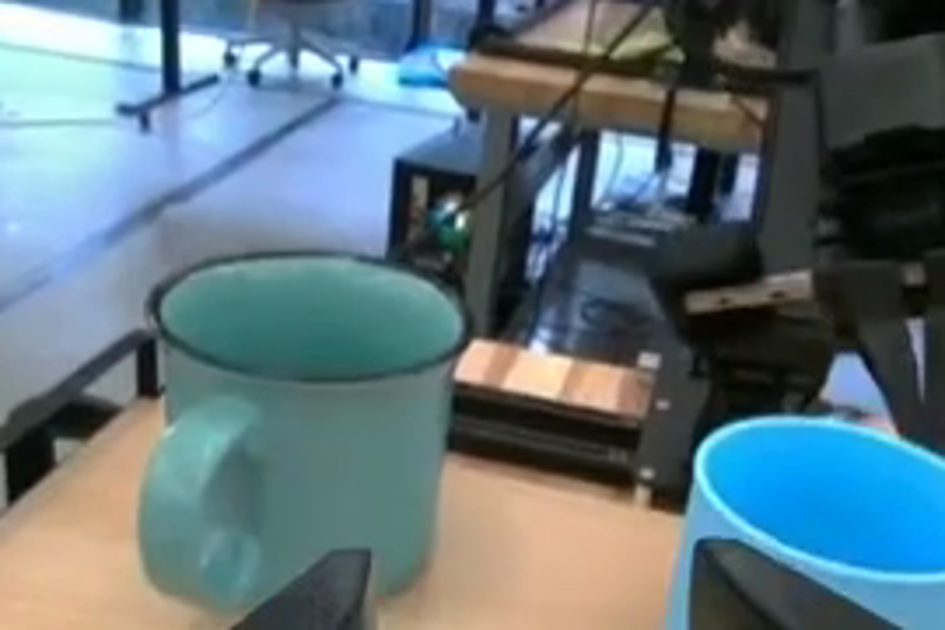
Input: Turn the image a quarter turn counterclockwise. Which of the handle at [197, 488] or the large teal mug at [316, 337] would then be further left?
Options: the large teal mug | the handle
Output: the large teal mug
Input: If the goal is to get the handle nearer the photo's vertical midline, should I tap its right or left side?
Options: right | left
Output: left
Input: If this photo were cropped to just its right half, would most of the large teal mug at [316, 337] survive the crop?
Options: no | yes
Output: no
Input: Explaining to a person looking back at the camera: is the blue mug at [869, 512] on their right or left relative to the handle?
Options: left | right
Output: left
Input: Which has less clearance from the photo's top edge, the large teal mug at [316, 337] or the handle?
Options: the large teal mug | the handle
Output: the large teal mug
